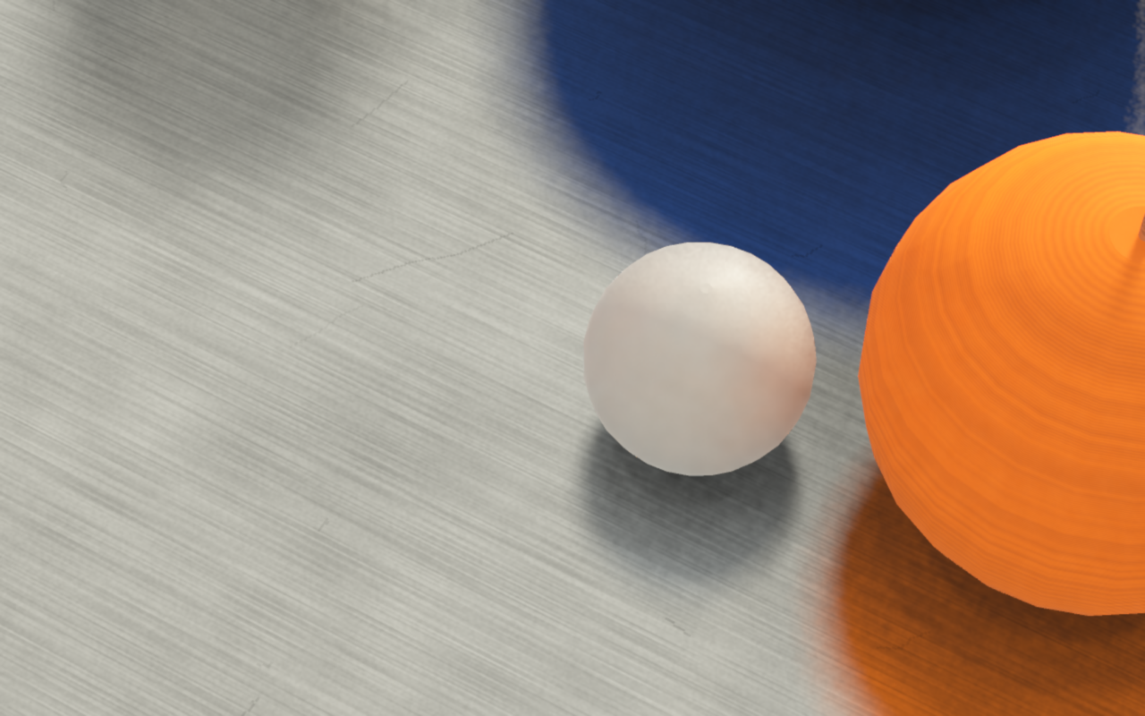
1. What is the depth value of the ball near (699, 358) (meters)? Digits only.
0.440
2. What is the depth value of the spot at (746, 385) (meters)? Digits only.
0.442
3. What is the depth value of the spot at (373, 416) (meters)? Digits only.
0.476
4. What is the depth value of the spot at (291, 450) (meters)? Digits only.
0.471
5. What is the depth value of the spot at (521, 394) (meters)? Digits only.
0.479
